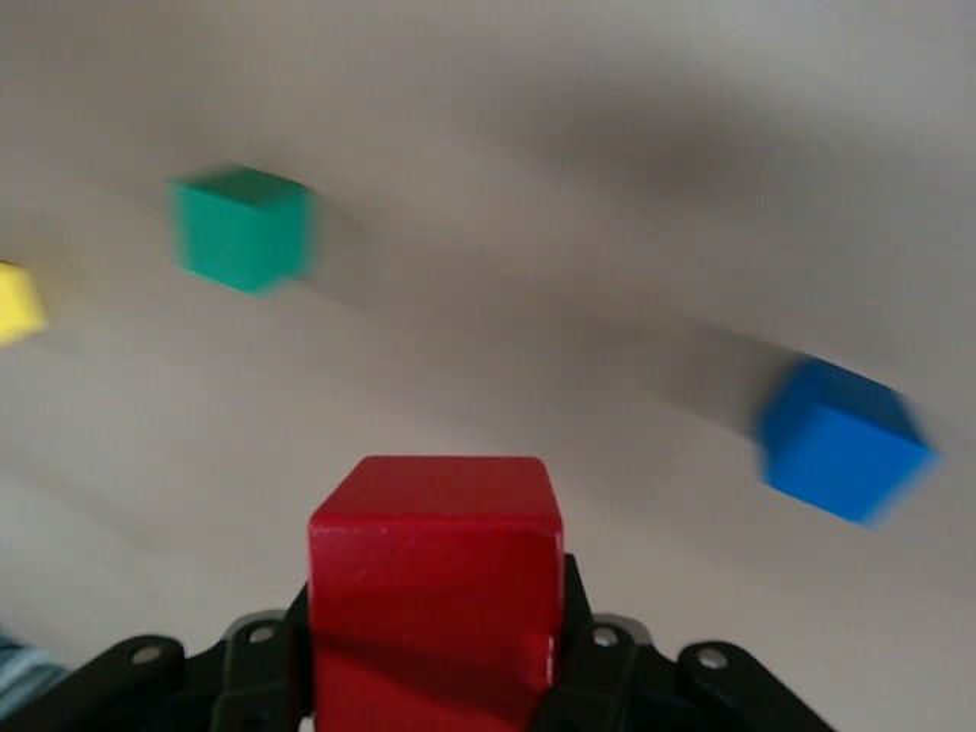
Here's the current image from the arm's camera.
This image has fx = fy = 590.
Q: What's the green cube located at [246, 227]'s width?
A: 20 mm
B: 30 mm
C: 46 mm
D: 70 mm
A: D
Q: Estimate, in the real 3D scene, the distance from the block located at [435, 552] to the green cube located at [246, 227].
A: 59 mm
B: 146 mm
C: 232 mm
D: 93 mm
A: C
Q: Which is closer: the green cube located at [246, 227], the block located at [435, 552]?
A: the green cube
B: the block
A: B
